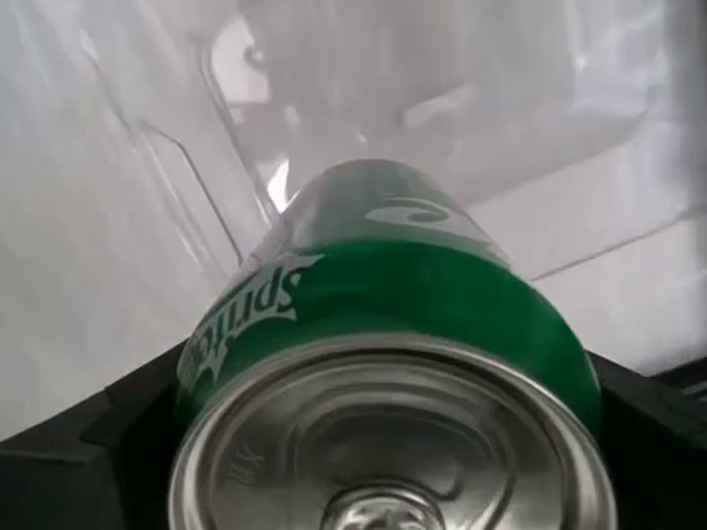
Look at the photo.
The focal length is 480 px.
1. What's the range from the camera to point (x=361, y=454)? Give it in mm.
69 mm
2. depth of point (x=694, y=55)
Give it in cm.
27.1 cm
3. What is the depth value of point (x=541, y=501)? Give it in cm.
7.2 cm
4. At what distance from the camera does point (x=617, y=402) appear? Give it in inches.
2.9 in
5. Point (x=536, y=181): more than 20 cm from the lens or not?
Yes
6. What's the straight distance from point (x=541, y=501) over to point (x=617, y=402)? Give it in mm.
19 mm
